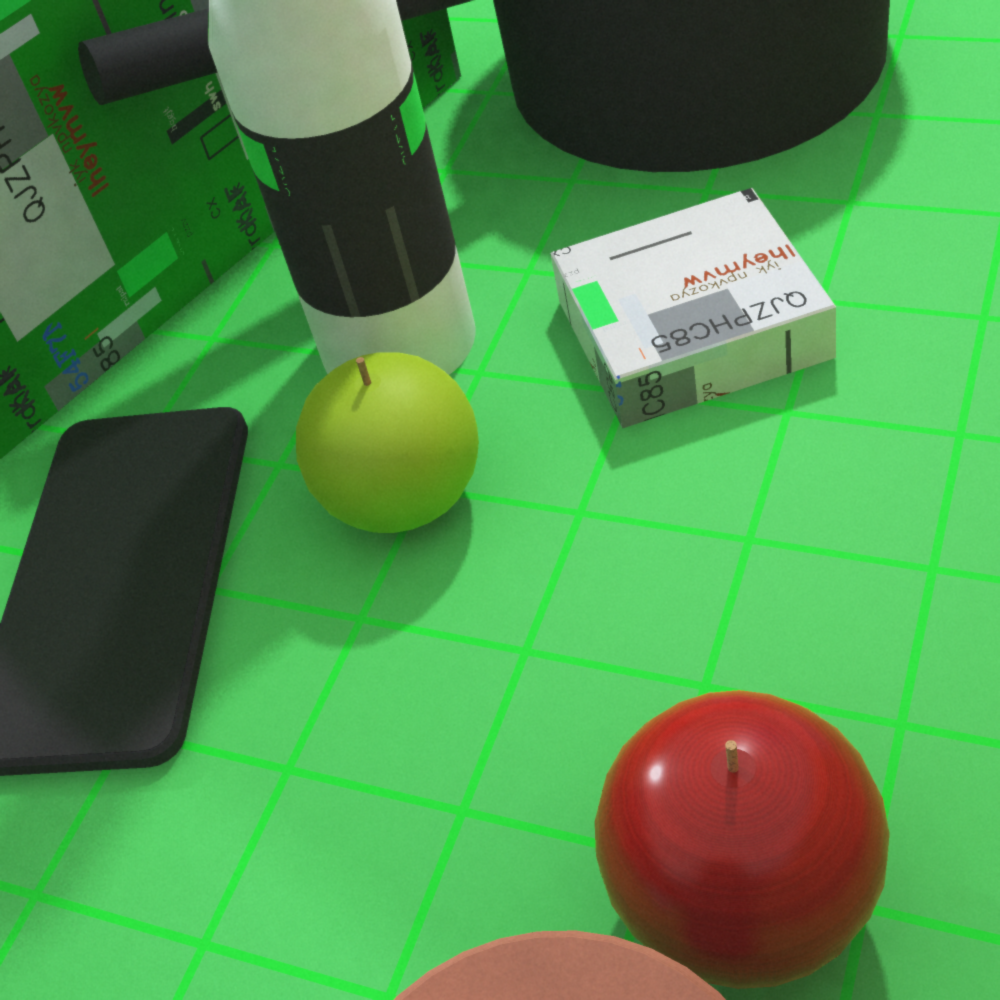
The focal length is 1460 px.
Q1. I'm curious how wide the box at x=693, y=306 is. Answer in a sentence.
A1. For the box at x=693, y=306, the width is 0.083 metres.

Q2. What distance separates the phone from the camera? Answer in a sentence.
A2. In camera coordinates, the phone has a depth of 0.486 metres.

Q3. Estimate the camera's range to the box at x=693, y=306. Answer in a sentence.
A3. The z-distance from the camera to the box at x=693, y=306 is 0.504 metres.

